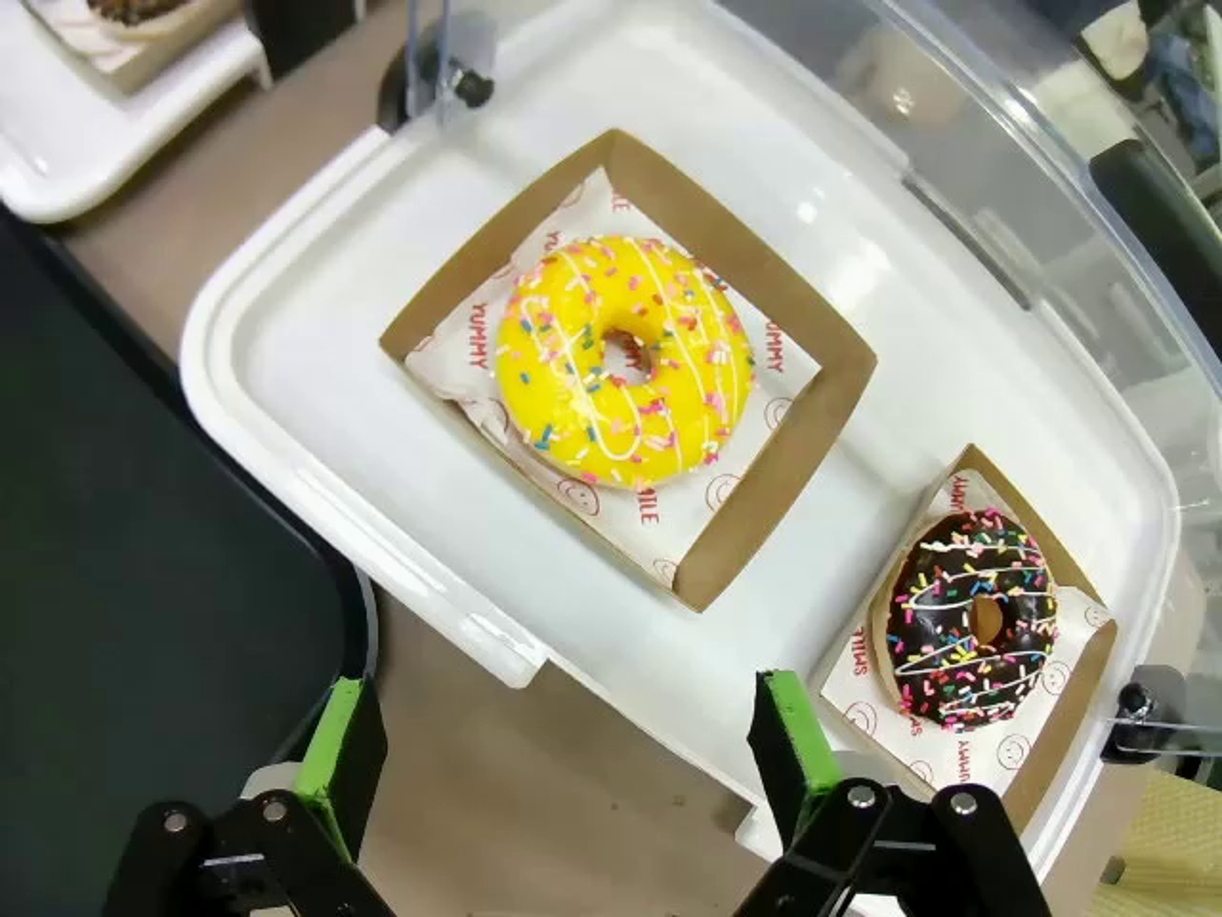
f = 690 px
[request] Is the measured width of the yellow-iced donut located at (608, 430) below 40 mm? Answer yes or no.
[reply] no
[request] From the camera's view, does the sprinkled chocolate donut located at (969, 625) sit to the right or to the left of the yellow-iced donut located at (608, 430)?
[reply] right
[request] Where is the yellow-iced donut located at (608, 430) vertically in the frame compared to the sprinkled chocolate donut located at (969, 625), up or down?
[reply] up
